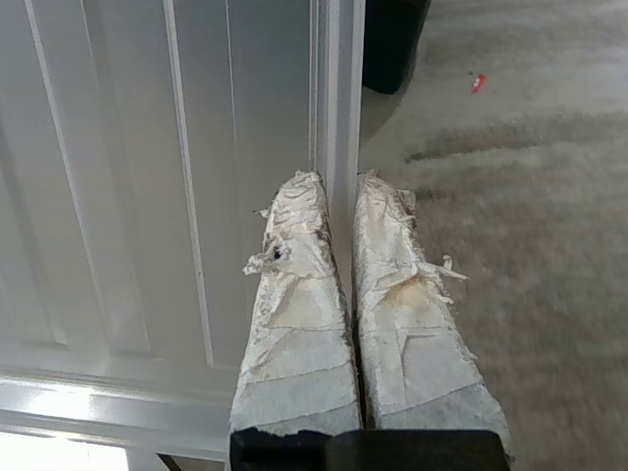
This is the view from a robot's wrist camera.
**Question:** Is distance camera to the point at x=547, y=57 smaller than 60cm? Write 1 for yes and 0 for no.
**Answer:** 0

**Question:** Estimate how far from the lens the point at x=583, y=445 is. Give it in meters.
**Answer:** 0.687m

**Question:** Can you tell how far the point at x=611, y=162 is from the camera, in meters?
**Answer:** 0.951m

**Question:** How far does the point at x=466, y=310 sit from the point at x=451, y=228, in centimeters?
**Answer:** 15.4cm

